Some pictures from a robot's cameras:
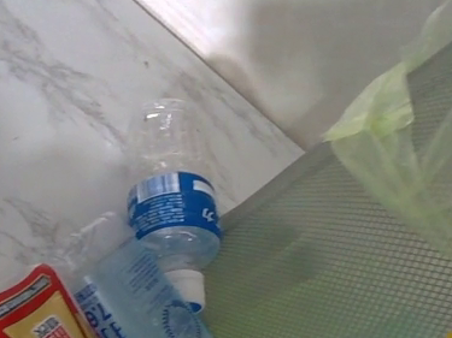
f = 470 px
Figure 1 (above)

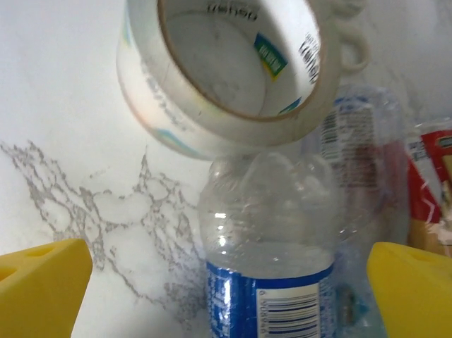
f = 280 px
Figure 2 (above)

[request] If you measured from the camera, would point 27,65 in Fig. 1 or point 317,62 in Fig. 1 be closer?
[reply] Point 27,65 in Fig. 1
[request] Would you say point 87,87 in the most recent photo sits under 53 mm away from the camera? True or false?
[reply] False
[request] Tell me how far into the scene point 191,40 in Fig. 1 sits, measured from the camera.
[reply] 576 mm
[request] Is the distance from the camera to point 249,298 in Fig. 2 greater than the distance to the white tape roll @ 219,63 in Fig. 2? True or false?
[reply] False
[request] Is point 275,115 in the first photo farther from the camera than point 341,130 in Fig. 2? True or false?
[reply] True
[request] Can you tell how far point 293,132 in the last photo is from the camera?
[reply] 117 mm
